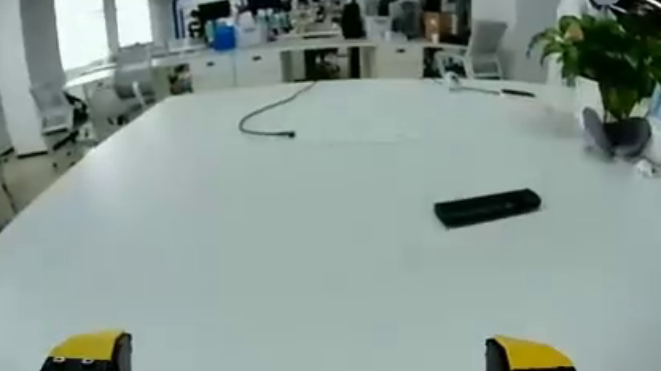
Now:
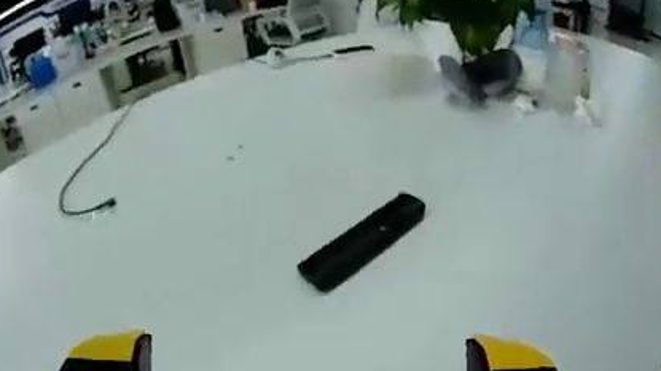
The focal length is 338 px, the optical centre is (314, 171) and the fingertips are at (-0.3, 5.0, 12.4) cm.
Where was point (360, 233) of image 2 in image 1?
[489, 200]
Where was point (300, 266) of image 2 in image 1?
[436, 205]
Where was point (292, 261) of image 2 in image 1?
[430, 202]
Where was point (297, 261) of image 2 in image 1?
[435, 202]
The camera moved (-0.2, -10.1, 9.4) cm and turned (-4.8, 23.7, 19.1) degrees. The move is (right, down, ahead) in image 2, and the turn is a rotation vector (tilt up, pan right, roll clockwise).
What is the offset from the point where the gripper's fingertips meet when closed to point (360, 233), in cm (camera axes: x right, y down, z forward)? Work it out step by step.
Same point in image 1: (489, 200)
Lens distortion: large, but it has little effect on this depth
With the camera's turn undone = (489, 200) rotated by (4.8, -23.7, -19.1) degrees = (333, 139)
Disparity in y = 139 − 233 = -94 px
Pixels from centre = 139 − 171 = -32 px
Depth = (focal length × move down − pixels from centre × move ahead) / disparity = (338 × (-10.1) − (-32) × 9.4) / (-94) = (-3413.8 − (-300.8)) / (-94) = -3113 / (-94) = 33.1 cm
Right of the camera ≈ 4.6 cm
Down from the camera ≈ 6.2 cm
From the fingertips = (right, down, depth) − fingertips = (4.6, 6.2, 33.1) − (-0.3, 5.0, 12.4) = (4.9, 1.2, 20.7) cm
Would the fingertips close on that exact spot? no
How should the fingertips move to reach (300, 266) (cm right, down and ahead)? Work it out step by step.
Same point in image 1: (436, 205)
Lens distortion: small
With the camera's turn undone = (436, 205) rotated by (4.8, -23.7, -19.1) degrees = (293, 159)
Disparity in y = 159 − 266 = -107 px
Pixels from centre = 159 − 171 = -12 px
Depth = (focal length × move down − pixels from centre × move ahead) / disparity = (338 × (-10.1) − (-12) × 9.4) / (-107) = (-3413.8 − (-112.8)) / (-107) = -3301 / (-107) = 30.9 cm
Right of the camera ≈ -1.3 cm
Down from the camera ≈ 9.0 cm
From the fingertips = (right, down, depth) − fingertips = (-1.3, 9.0, 30.9) − (-0.3, 5.0, 12.4) = (-1.0, 4.0, 18.5) cm
Would the fingertips close on that exact spot? no
